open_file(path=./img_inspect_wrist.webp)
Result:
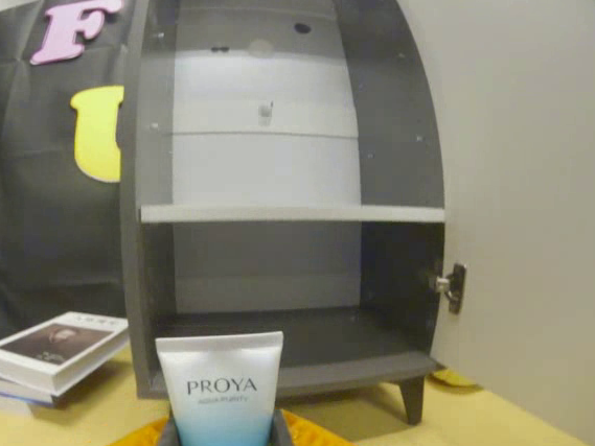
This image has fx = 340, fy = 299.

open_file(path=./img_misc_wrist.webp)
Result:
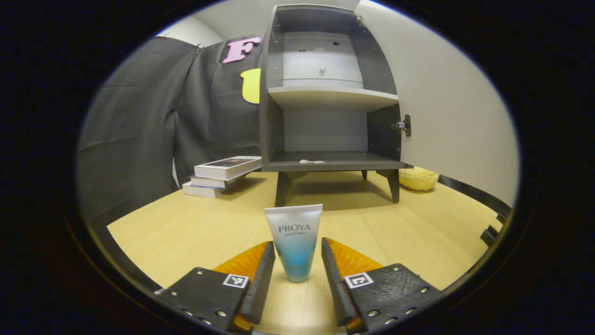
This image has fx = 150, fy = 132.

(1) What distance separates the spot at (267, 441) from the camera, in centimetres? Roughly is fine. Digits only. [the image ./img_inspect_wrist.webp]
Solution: 12
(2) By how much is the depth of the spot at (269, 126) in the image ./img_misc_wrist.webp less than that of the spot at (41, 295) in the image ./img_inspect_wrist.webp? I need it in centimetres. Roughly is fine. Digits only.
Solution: 33
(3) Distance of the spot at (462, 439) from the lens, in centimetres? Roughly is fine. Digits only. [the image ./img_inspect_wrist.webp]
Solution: 35
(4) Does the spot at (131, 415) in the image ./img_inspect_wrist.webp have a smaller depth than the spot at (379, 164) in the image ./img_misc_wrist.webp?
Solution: Nope
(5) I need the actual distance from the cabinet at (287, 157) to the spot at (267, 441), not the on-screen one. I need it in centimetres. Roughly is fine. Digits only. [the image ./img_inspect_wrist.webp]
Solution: 58
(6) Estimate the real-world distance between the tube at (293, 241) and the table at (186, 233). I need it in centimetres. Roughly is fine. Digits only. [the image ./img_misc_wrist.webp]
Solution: 31
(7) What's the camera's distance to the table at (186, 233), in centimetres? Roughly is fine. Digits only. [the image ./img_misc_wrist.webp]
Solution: 25
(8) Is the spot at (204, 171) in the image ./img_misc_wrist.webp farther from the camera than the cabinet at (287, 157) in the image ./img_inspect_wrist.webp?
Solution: Nope
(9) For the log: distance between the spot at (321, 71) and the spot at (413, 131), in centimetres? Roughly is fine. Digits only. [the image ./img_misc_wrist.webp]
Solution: 53
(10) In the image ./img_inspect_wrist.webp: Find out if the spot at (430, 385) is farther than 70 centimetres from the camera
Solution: Nope
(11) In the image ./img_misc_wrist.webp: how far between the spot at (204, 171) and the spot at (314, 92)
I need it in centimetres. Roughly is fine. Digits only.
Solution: 45
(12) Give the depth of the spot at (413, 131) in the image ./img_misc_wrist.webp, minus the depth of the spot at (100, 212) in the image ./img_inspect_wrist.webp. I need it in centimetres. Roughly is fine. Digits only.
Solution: -48
